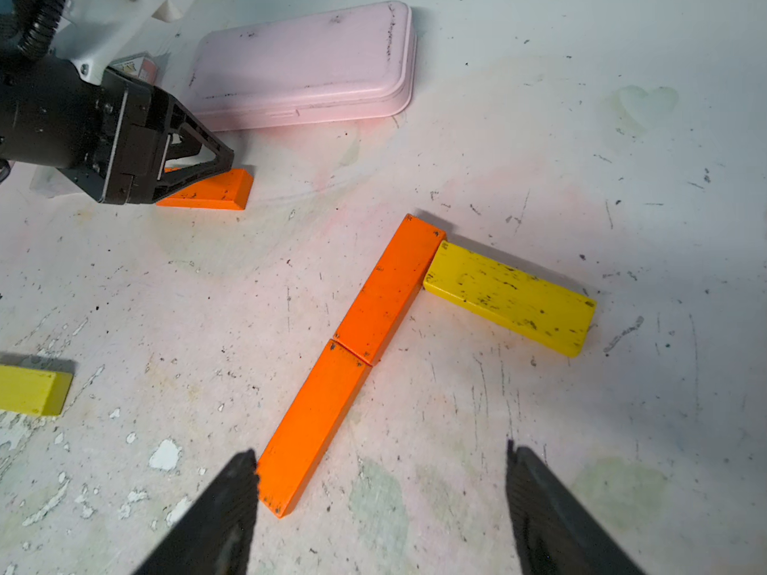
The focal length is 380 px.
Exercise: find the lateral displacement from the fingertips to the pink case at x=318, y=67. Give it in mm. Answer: I'd say 44 millimetres left.
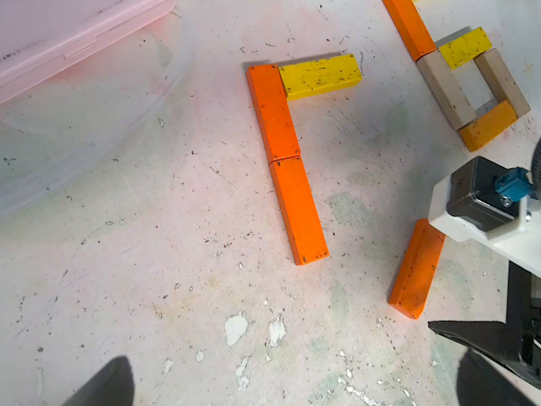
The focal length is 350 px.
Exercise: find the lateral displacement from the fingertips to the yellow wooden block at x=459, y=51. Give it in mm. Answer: I'd say 206 millimetres right.
